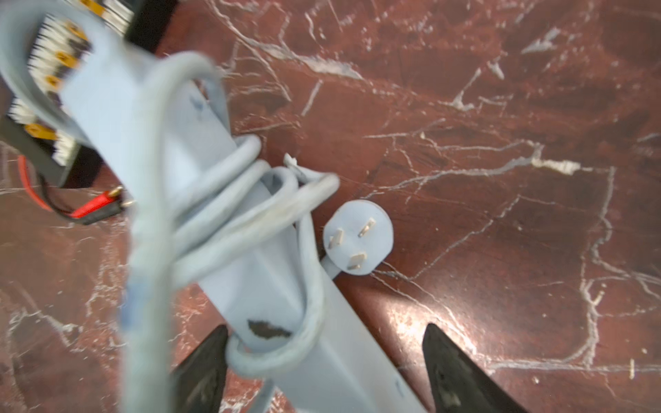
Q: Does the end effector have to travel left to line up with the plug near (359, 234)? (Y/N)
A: N
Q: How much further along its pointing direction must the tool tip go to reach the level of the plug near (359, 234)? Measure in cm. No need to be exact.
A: 5 cm
